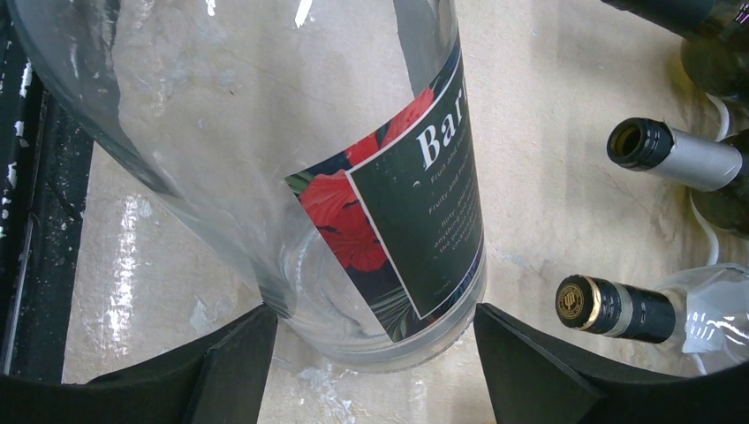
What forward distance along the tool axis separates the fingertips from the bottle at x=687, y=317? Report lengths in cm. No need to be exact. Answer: Approx. 3 centimeters.
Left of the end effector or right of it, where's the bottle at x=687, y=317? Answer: I'd say right.
